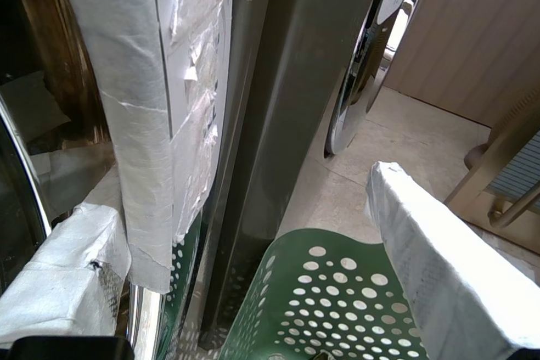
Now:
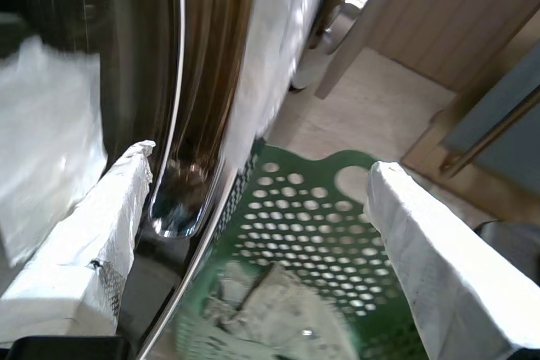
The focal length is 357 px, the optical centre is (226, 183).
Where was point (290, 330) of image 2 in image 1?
out of view
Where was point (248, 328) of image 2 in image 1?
out of view
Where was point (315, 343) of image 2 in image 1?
out of view
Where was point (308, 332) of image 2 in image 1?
out of view
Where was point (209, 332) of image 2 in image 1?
out of view
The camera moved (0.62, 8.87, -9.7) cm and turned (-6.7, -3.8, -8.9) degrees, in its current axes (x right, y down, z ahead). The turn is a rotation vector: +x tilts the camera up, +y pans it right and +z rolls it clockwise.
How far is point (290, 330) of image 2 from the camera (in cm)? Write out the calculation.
In image 1: out of view, so can't triangulate
Depth ≈ 57.9 cm
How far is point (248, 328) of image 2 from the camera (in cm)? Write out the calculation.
In image 1: out of view, so can't triangulate
Depth ≈ 55.3 cm
